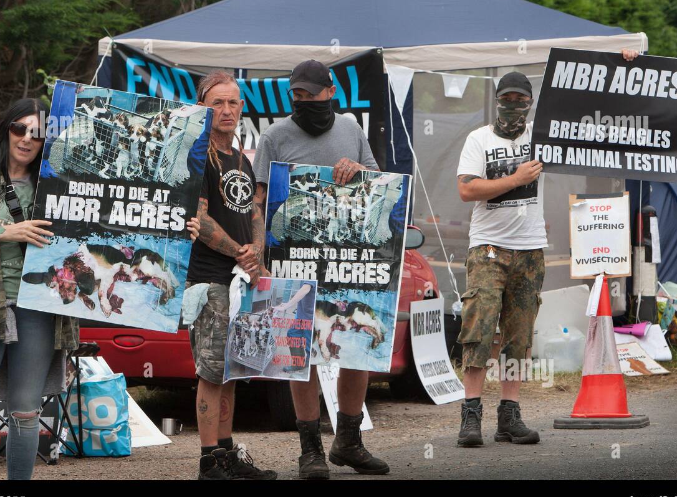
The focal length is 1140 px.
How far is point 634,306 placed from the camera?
11.5m

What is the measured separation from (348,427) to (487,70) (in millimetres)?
6066

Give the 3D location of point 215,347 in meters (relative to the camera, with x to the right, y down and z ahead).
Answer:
(-0.57, 0.46, 5.27)

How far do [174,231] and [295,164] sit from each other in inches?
30.2

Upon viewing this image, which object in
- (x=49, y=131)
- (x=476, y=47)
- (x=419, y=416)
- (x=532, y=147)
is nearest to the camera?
(x=49, y=131)

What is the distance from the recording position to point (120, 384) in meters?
6.98

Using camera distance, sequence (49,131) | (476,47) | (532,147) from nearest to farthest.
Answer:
(49,131) → (532,147) → (476,47)

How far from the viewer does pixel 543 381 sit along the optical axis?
9.99 metres

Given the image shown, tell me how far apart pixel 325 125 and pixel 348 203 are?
0.45 metres

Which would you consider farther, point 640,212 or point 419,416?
point 640,212

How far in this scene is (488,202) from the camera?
6.68 meters

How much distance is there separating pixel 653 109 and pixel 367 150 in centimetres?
222

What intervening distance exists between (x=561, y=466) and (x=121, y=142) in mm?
2813

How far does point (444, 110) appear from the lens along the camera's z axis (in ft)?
36.6

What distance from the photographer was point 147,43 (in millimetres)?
10799

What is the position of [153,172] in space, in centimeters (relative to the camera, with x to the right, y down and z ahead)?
(-81, -34, 498)

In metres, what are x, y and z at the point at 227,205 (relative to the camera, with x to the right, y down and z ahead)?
(-0.52, -0.20, 5.32)

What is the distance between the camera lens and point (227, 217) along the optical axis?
5.30 m

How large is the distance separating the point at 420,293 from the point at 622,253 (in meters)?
1.79

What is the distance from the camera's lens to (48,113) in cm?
501

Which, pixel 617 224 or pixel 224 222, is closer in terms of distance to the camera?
pixel 224 222

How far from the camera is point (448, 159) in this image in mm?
11182

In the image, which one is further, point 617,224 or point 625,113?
point 617,224
